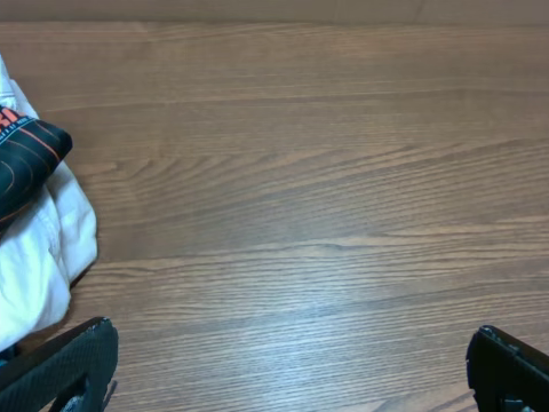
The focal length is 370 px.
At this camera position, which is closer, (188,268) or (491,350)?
(491,350)

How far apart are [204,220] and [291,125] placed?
6.72 inches

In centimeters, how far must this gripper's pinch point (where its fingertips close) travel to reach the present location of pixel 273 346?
26.7

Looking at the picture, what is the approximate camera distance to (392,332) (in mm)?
357

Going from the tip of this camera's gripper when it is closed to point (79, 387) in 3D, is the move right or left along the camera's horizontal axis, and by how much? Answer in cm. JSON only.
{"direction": "left", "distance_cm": 4.8}

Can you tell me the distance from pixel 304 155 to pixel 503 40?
448 millimetres

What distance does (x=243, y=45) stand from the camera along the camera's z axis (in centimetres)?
54.7

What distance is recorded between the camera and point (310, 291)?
0.372 m

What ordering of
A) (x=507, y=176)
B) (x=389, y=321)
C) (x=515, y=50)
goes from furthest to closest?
(x=515, y=50), (x=507, y=176), (x=389, y=321)

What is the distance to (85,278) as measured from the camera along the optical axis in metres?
0.362

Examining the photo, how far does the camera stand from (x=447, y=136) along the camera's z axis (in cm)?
49.2

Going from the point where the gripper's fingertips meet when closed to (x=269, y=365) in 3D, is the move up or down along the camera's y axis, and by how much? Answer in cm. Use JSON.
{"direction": "down", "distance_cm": 11.0}

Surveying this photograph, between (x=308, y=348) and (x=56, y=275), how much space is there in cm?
22.5

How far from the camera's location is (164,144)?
1.467ft

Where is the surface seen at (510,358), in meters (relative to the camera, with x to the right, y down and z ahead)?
(0.050, 0.032, 0.075)

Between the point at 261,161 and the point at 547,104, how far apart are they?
0.457m

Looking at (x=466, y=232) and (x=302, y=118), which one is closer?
(x=466, y=232)

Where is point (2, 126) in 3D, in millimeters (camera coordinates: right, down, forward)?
(-220, -65, 312)

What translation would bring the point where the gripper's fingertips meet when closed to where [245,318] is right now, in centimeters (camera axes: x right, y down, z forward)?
(-3.2, 7.3, 25.9)

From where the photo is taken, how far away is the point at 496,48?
0.600m

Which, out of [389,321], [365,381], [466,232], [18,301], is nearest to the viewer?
[18,301]

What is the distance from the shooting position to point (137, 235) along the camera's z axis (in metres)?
0.388

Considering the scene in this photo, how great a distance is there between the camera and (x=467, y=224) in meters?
0.425

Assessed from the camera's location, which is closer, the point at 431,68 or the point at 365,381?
the point at 365,381

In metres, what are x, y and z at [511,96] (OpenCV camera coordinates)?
(0.363, -0.167, 0.544)

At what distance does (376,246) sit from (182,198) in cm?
21.9

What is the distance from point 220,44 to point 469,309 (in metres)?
0.475
